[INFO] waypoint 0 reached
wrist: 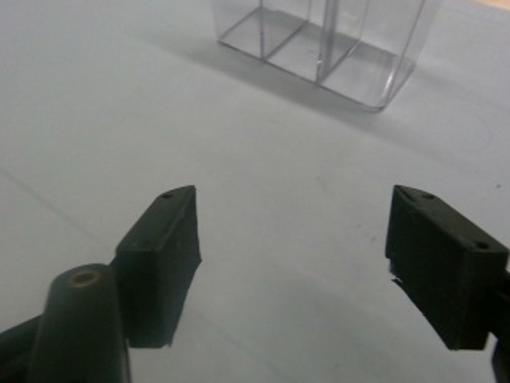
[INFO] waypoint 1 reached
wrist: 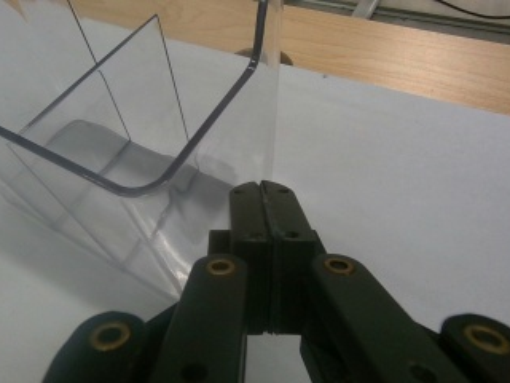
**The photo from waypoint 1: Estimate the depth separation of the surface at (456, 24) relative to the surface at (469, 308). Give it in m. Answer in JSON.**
{"result_m": 1.19}

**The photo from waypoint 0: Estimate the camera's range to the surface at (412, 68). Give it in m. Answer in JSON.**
{"result_m": 0.23}

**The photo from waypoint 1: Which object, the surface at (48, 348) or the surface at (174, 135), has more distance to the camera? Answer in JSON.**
{"result": "surface at (174, 135)"}

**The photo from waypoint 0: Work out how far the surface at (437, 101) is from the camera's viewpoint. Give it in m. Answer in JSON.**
{"result_m": 0.21}

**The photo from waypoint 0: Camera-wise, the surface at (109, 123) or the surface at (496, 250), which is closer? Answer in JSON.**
{"result": "surface at (496, 250)"}

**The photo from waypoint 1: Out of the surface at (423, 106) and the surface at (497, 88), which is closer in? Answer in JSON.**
{"result": "surface at (423, 106)"}

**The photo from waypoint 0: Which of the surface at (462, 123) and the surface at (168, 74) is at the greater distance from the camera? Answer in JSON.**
{"result": "surface at (168, 74)"}

